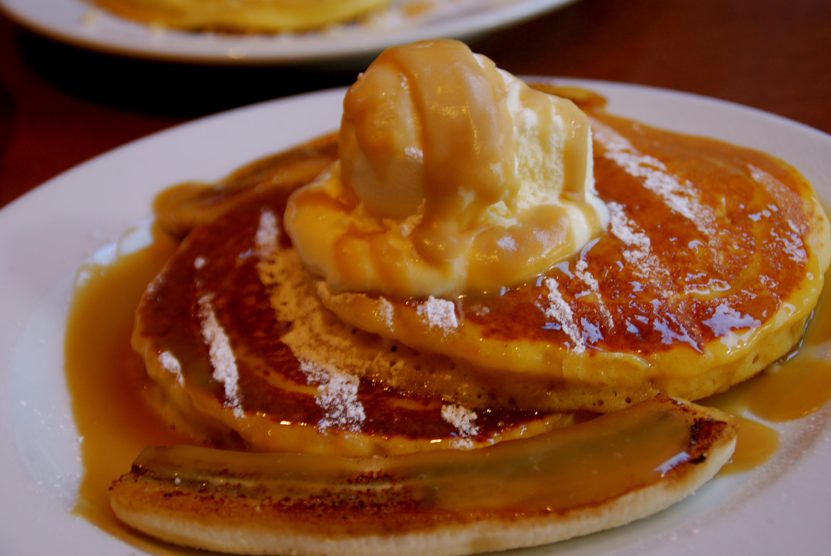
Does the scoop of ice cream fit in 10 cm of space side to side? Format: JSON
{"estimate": true}
